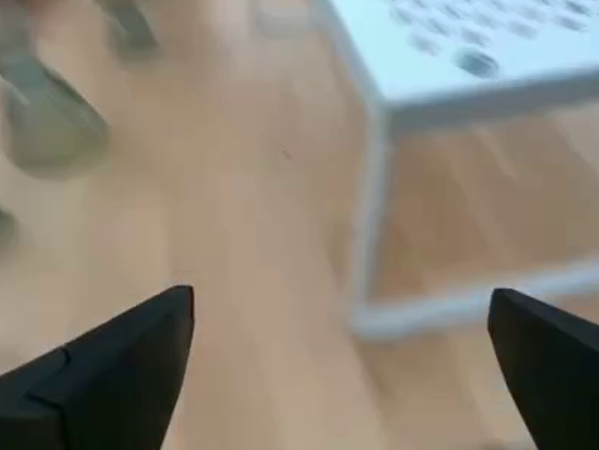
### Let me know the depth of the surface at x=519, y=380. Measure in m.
Around 0.094 m

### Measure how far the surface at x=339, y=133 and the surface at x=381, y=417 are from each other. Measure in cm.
Around 19.7 cm

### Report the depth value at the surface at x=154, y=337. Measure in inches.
Around 3.3 in

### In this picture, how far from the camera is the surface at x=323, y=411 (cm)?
Around 22.9 cm

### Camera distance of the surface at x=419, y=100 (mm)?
Around 130 mm

